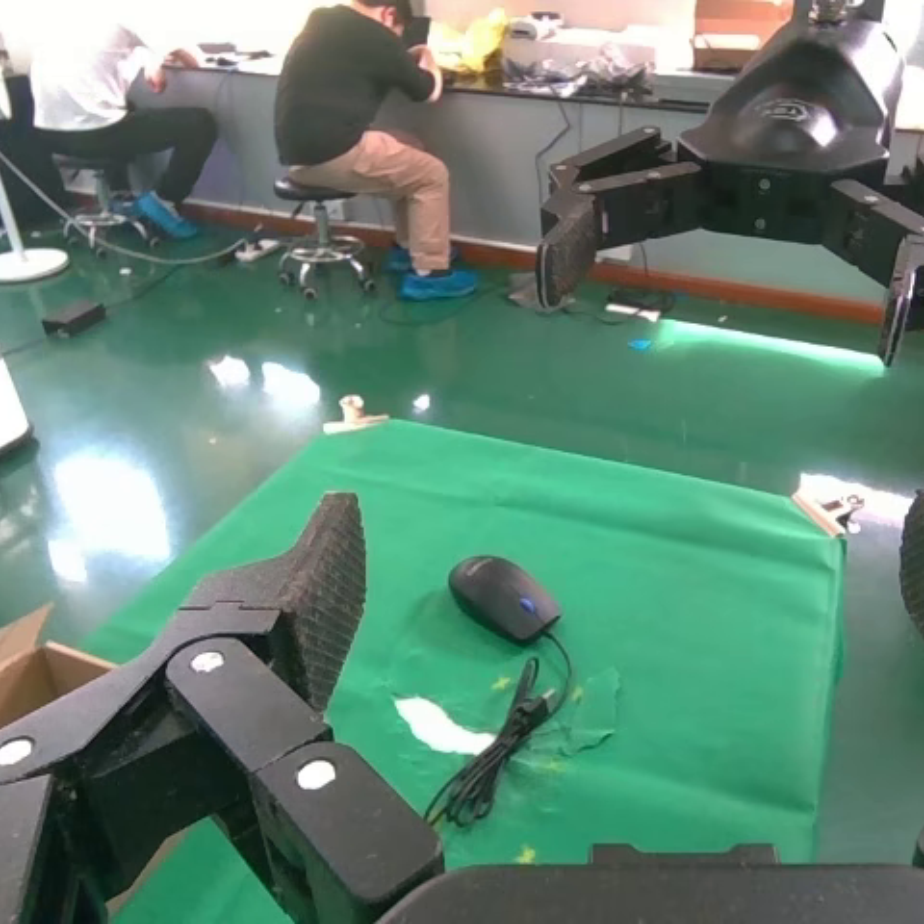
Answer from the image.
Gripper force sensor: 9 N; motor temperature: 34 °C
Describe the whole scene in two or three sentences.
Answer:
Black robot grippers frame a table covered by a green cloth, on which a wired item of computer equipment, a black mouse, is lying with its cable bundled. Behind it, two people sit on wheeled stools at a long, cluttered bench along the wall. The floor is shiny green and reflects bright light.
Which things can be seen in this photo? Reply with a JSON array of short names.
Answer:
["computer mouse with cable", "green cloth", "clips", "robot grippers", "cardboard box", "stools", "seated people", "workbench", "yellow plastic bag", "power strip"]
What's the camera depth reading for the mouse seen at <503, 595> in cm? Digits only.
Answer:
68.6
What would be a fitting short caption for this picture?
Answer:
Robot grippers around a mouse on green cloth
Ignore everything else; how wide is the mouse seen at <503, 595> in cm? Digits only.
Answer:
5.9
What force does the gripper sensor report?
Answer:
9 N
